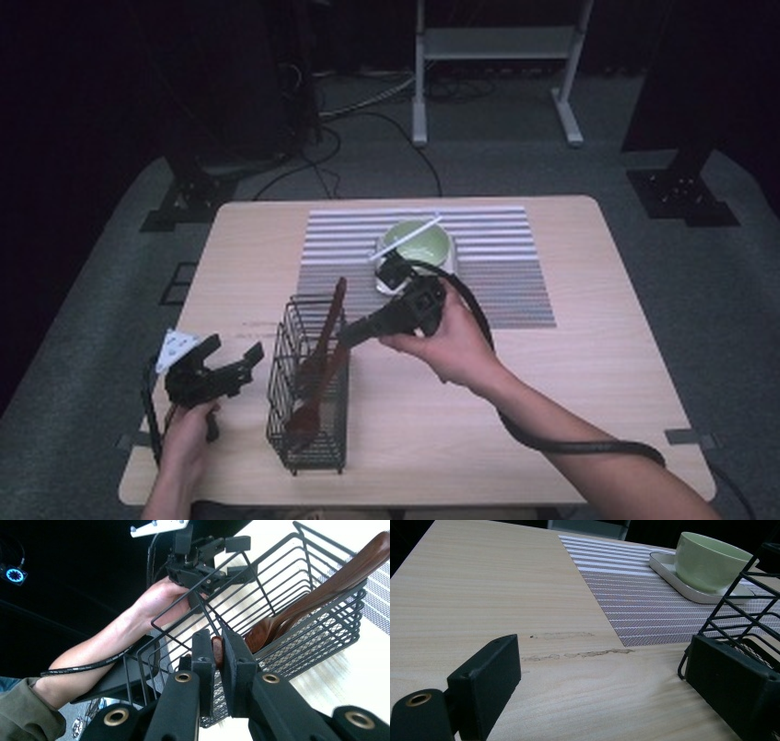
The spoon near (331, 585) lies at roughly 133 mm from the camera.
Going straight from the point at (366, 668) to the spoon near (331, 585) covers 139 mm.
distance from the point at (359, 663) to the point at (122, 593) is roughly 1145 mm
The distance from the camera to the point at (91, 591) is 1095 mm.
The scene depth at the point at (174, 586) is 299 mm.
In this photo, of the point at (129, 581) and the point at (366, 668), the more distant one is the point at (129, 581).
